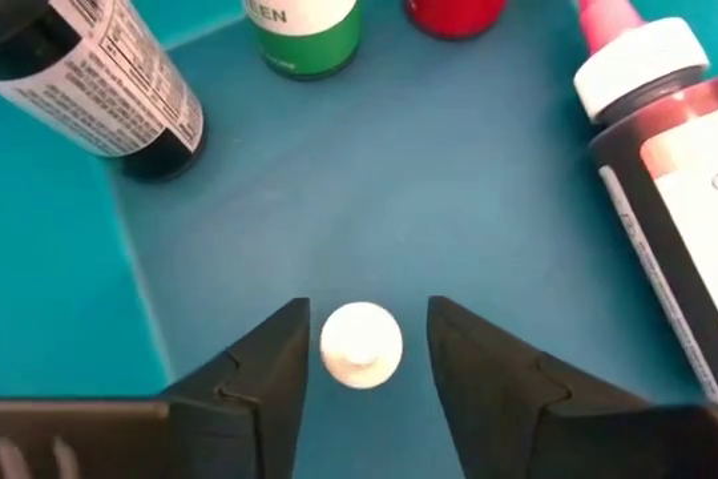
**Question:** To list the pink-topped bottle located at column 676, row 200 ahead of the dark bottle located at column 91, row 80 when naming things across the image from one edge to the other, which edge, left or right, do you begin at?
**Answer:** Right

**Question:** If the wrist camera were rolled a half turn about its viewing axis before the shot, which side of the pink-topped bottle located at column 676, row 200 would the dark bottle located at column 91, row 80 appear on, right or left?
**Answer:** Right

